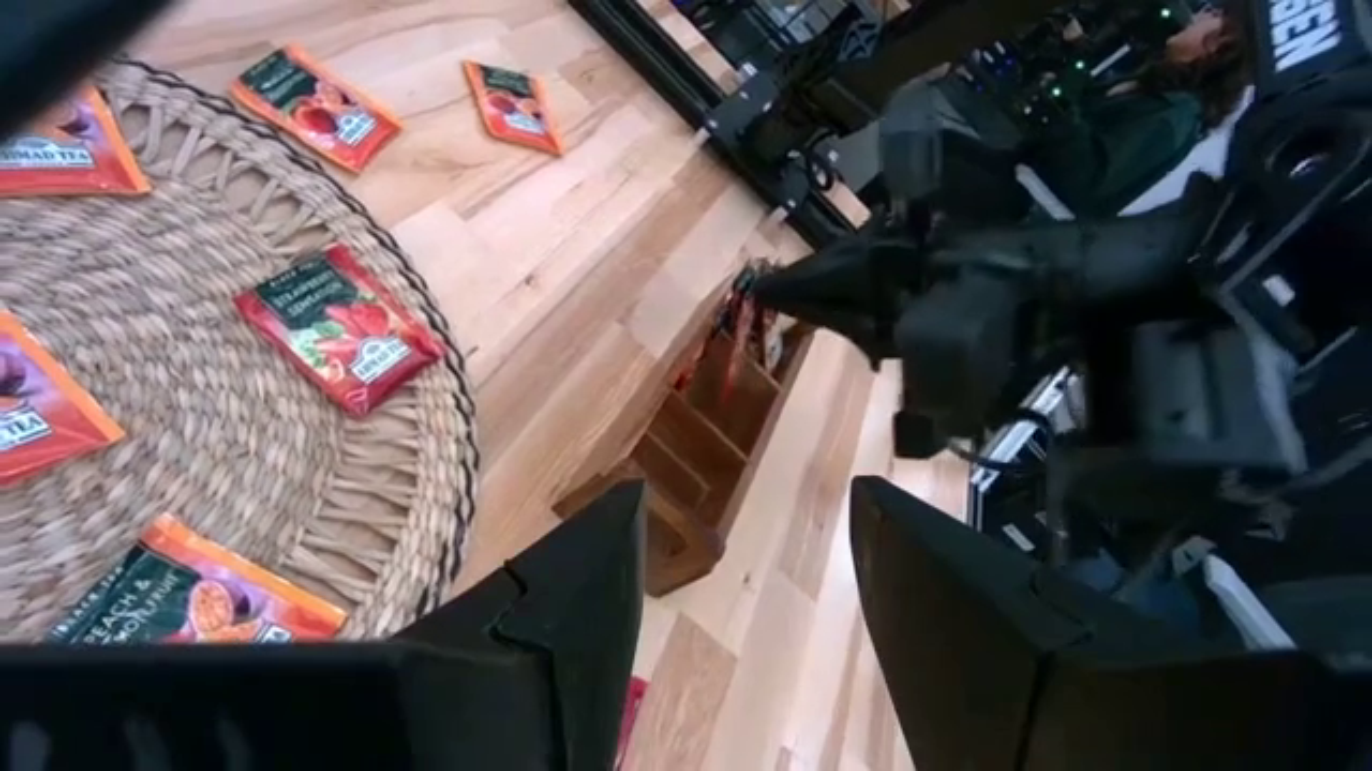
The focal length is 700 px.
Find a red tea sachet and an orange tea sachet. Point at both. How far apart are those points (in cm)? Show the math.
Red tea sachet: at (326, 311), depth: about 32.8 cm
Orange tea sachet: at (69, 159), depth: about 28.9 cm
Offset in the image plane: about 10.7 cm
Depth offset = 32.8 - 28.9 = 3.9 cm
Total distance = sqrt(offset in the image plane^2 + depth offset^2) = sqrt(10.7^2 + 3.9^2) = 11.4 cm
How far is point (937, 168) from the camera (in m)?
0.286
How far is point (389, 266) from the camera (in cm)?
37.1
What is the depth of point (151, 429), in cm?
26.4
